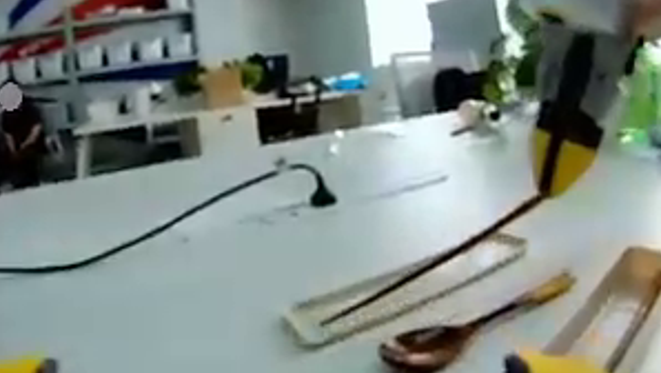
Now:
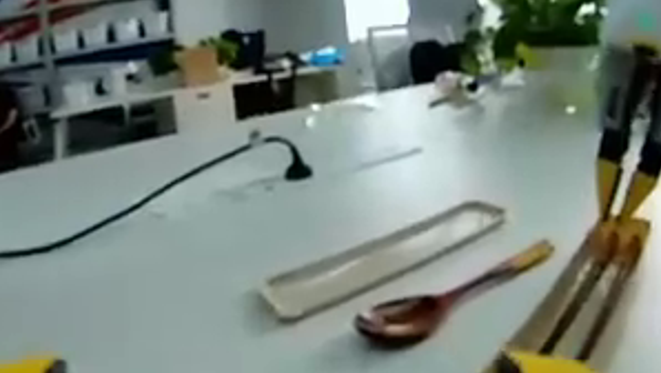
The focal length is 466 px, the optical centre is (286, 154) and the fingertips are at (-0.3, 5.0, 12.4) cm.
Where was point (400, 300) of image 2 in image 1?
[423, 330]
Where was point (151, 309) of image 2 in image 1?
[175, 331]
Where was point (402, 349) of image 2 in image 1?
out of view
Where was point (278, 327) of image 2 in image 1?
[302, 353]
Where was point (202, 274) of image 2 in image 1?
[226, 298]
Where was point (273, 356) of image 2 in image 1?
out of view
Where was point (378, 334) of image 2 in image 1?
[401, 362]
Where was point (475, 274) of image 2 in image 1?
[497, 305]
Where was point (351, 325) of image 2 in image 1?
[375, 353]
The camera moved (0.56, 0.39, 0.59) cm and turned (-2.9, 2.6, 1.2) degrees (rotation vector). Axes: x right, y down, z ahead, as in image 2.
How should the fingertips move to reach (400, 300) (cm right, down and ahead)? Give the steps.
Same point in image 1: (423, 330)
Lens distortion: too large to triangulate
Depth ≈ 27.6 cm
Right of the camera ≈ 7.2 cm
Down from the camera ≈ 9.2 cm
Offset = (right, down, depth) − fingertips = (7.2, 9.2, 27.6) − (-0.3, 5.0, 12.4) = (7.5, 4.2, 15.2) cm
Would closing now pinch that exact spot? no
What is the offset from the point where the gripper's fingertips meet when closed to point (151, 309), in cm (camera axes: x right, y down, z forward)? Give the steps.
Same point in image 1: (175, 331)
Lens distortion: too large to triangulate
Depth ≈ 32.4 cm
Right of the camera ≈ -10.0 cm
Down from the camera ≈ 11.6 cm
Offset = (right, down, depth) − fingertips = (-10.0, 11.6, 32.4) − (-0.3, 5.0, 12.4) = (-9.7, 6.6, 20.0) cm
Would closing now pinch that exact spot? no
